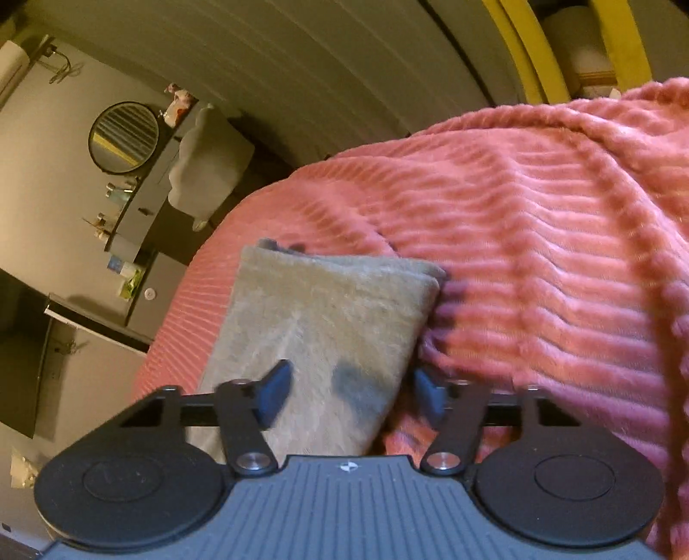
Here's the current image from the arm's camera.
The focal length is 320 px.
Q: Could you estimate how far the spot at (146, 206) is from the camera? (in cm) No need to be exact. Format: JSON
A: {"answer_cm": 126}
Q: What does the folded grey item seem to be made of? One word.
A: Fabric
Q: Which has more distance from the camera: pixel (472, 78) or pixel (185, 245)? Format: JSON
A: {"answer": "pixel (185, 245)"}
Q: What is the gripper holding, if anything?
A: Nothing gripped; grey cloth between its fingers
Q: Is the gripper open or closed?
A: The gripper is open.
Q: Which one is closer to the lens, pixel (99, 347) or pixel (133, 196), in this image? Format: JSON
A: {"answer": "pixel (133, 196)"}
